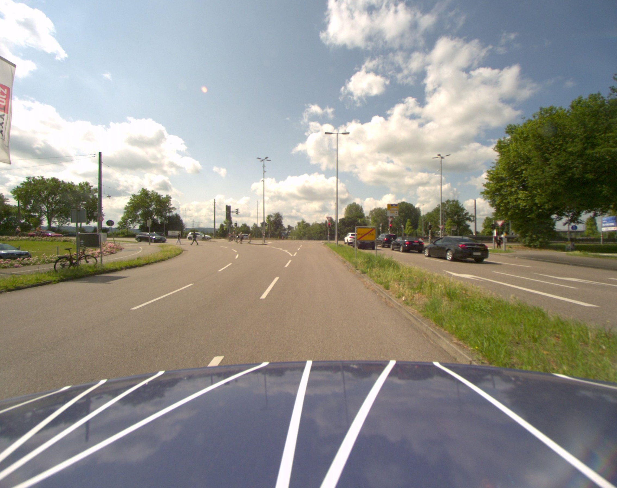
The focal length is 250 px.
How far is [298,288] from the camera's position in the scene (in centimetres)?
775

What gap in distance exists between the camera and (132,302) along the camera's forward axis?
6810 mm

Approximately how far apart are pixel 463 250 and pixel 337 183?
1547cm

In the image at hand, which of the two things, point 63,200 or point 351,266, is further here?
point 63,200

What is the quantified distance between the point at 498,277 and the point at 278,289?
8112 mm

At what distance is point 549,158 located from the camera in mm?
14598

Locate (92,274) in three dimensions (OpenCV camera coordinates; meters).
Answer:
(-9.67, 1.34, 11.13)

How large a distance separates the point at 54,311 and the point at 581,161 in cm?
2259

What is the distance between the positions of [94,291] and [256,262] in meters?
8.13

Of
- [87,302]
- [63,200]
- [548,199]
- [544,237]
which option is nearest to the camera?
[87,302]

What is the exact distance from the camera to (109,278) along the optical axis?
10829 millimetres

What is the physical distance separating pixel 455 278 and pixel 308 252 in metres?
14.3

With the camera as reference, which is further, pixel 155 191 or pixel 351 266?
pixel 155 191

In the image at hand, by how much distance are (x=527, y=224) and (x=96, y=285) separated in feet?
139

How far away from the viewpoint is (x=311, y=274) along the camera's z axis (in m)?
10.3

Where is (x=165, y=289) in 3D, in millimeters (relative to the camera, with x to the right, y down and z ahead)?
(-4781, 1533, 8328)

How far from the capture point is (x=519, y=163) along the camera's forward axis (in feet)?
93.5

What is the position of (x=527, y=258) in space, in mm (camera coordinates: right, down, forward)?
(15041, 983, 16877)

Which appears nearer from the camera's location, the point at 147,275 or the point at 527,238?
the point at 147,275

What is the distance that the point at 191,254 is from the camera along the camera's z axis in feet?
71.0

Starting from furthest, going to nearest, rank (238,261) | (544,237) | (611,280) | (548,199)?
(544,237)
(548,199)
(238,261)
(611,280)

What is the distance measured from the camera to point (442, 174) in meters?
38.8

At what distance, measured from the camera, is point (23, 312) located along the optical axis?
6.11 meters
